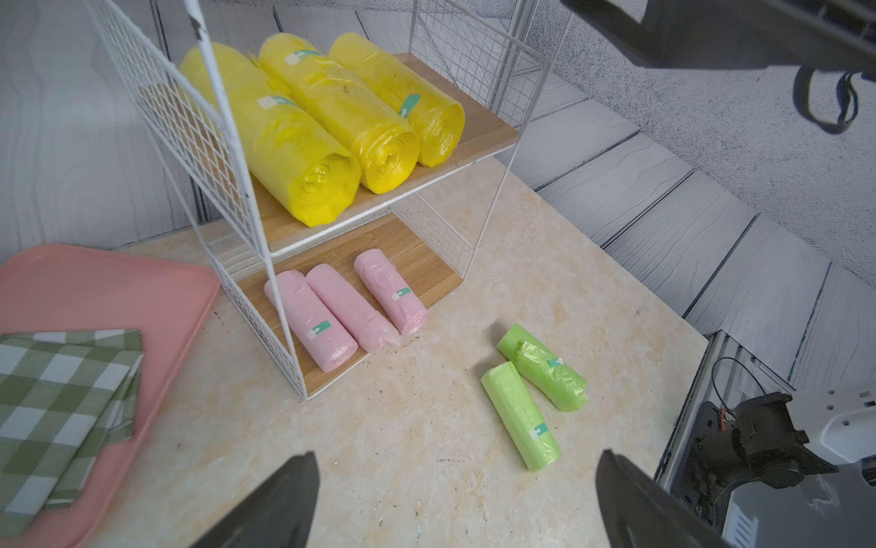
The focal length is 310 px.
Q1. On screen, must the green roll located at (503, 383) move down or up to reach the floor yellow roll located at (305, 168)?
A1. Up.

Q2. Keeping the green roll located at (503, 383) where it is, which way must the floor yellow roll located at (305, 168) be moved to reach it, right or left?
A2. Right.

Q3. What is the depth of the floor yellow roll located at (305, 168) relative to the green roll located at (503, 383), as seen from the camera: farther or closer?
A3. Closer.

